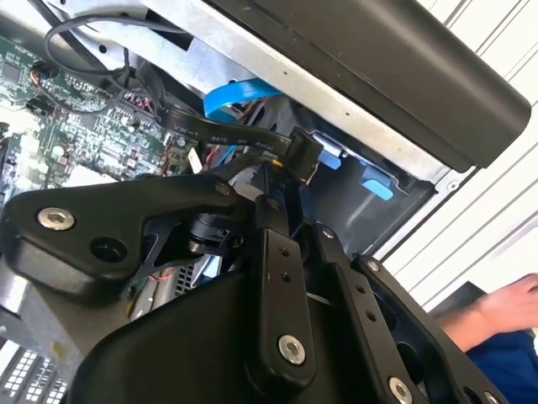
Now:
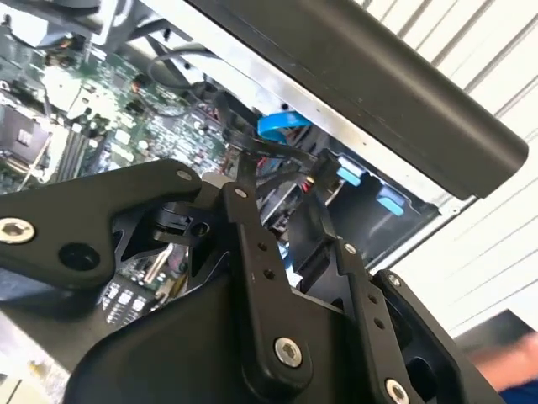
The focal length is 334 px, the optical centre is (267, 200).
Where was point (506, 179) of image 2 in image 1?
[510, 142]
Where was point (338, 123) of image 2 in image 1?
[313, 90]
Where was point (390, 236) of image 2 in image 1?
[374, 224]
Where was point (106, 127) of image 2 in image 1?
[5, 134]
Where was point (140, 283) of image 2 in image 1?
hidden
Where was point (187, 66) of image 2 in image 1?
[103, 50]
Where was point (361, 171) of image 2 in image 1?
[338, 150]
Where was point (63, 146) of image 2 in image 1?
out of view
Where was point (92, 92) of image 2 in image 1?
out of view
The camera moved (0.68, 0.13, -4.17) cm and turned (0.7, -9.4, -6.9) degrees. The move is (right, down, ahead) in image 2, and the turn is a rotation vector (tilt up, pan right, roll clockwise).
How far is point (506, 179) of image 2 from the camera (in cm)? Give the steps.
Match in image 1: (510, 142)
Lens distortion: small
Without the rotation = (510, 142) rotated by (-0.7, 9.4, 6.9) degrees = (612, 175)
Shift in x = 612 - 506 = 106 px
Pixels from centre = 612 - 267 = 345 px
Depth = (focal length * move right - pixels from centre * move ahead) / shift = (334 * 0.68 - 345 * (-4.17)) / 106 = (227.12 - (-1438.65)) / 106 = 1665.77 / 106 = 15.7 cm
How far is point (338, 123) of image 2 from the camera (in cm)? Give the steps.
Match in image 1: (313, 90)
Lens distortion: small
Without the rotation = (313, 90) rotated by (-0.7, 9.4, 6.9) degrees = (384, 100)
Shift in x = 384 - 338 = 46 px
Pixels from centre = 384 - 267 = 117 px
Depth = (focal length * move right - pixels from centre * move ahead) / shift = (334 * 0.68 - 117 * (-4.17)) / 46 = (227.12 - (-487.89)) / 46 = 715.01 / 46 = 15.5 cm
